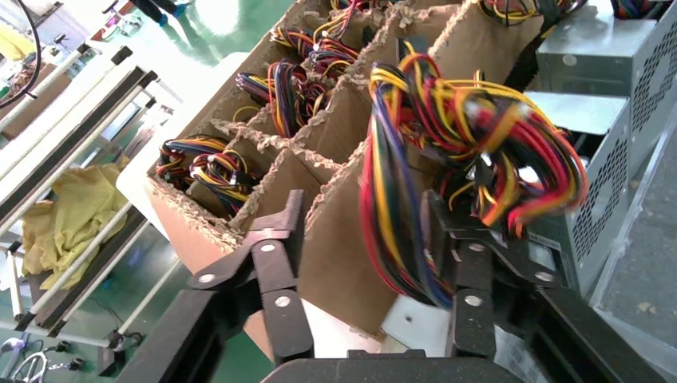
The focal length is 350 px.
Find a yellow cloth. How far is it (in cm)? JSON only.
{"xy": [64, 223], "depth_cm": 141.7}
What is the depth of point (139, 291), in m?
1.92
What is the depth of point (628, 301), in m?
0.27
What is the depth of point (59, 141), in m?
1.25
